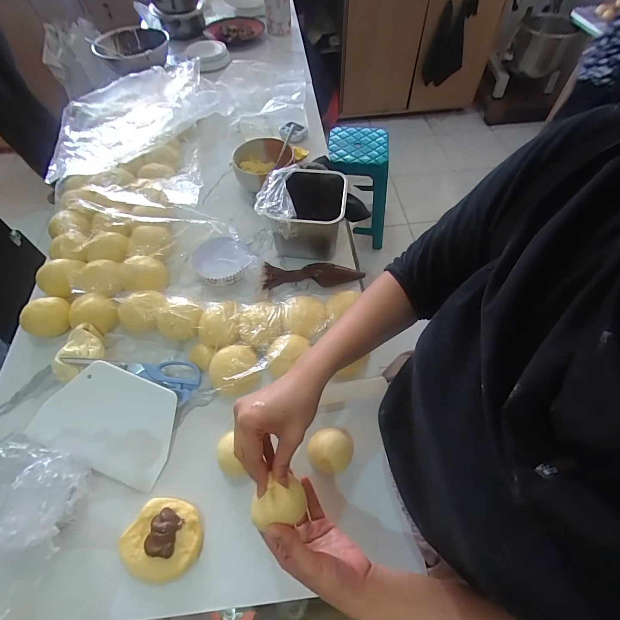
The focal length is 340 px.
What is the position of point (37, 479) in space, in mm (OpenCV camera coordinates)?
(-254, 158, 313)

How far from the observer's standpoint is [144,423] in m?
0.47

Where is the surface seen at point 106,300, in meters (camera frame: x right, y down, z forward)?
(-0.331, -0.016, 0.548)

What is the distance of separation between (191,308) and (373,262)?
4.179ft

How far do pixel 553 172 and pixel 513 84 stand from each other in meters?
2.41

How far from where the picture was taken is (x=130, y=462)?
448mm

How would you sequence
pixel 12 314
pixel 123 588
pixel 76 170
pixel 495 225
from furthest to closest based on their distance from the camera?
pixel 12 314 → pixel 76 170 → pixel 123 588 → pixel 495 225

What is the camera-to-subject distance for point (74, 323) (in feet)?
1.77

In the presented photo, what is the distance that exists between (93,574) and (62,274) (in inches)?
17.53

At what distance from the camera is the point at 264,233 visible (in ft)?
2.25

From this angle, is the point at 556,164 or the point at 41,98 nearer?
the point at 556,164

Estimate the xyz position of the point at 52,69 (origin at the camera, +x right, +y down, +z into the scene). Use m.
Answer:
(-1.288, -1.200, 1.680)

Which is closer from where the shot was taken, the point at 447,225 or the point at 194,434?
the point at 447,225

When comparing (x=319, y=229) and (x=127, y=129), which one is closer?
(x=319, y=229)

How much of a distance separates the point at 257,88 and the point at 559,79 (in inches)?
79.00

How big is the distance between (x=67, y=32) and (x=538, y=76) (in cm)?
243.8

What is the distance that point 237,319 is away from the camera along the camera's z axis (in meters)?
0.52

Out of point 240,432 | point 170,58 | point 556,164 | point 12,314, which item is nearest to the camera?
point 556,164

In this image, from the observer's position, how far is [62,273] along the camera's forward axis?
22.56 inches

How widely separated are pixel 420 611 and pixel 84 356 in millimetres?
519

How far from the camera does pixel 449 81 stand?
2009mm

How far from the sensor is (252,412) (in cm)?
30.6

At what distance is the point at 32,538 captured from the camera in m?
0.30
